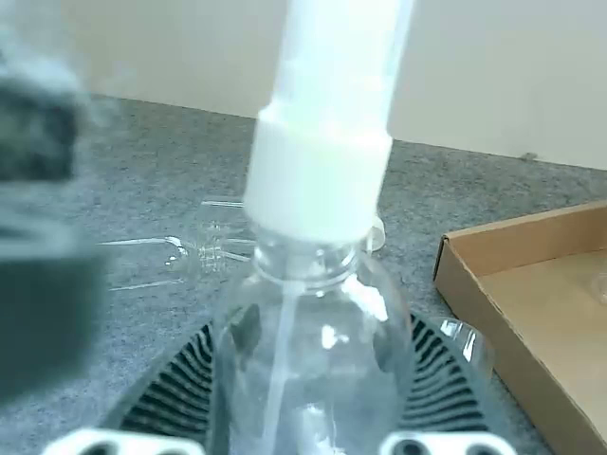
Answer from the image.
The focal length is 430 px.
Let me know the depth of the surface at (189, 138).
19.1 inches
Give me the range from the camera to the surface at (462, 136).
17.4 inches
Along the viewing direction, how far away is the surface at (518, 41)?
14.8 inches
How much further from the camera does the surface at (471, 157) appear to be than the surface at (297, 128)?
14.5 inches
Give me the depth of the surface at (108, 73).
23.0 inches
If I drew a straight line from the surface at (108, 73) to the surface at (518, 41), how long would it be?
19.9 inches
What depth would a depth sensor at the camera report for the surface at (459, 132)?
17.4 inches
